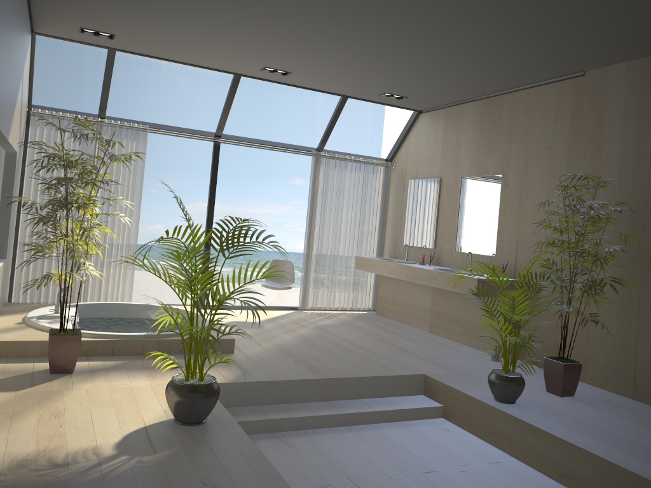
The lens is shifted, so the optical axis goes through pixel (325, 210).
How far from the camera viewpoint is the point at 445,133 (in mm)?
6883

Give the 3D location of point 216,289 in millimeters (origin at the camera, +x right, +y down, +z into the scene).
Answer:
(-610, 444, 3151)

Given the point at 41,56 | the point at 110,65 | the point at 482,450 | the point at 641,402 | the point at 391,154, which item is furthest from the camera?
the point at 41,56

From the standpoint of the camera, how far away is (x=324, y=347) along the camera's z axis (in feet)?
17.5

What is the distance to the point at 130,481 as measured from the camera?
93.8 inches

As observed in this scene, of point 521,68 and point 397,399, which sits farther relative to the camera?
point 521,68

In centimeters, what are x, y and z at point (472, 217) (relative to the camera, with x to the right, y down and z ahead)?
(165, 8, 631)

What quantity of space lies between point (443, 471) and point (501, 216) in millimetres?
3143

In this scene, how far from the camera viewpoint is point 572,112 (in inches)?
205

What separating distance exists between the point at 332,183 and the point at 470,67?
2.68 m

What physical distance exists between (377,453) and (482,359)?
218 cm

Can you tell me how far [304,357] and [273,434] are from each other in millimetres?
1150

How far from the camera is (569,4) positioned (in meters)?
3.73

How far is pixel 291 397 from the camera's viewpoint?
412 cm

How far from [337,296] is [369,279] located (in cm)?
53

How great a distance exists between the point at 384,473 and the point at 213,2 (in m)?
3.47

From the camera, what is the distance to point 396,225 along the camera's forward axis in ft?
25.2

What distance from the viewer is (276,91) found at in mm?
17606

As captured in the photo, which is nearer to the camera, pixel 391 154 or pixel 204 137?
pixel 204 137

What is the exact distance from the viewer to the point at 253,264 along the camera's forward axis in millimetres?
17437

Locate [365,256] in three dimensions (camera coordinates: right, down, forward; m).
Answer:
(0.55, 0.63, 7.68)

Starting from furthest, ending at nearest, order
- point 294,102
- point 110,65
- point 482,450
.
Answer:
point 294,102 → point 110,65 → point 482,450

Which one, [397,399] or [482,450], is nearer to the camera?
[482,450]
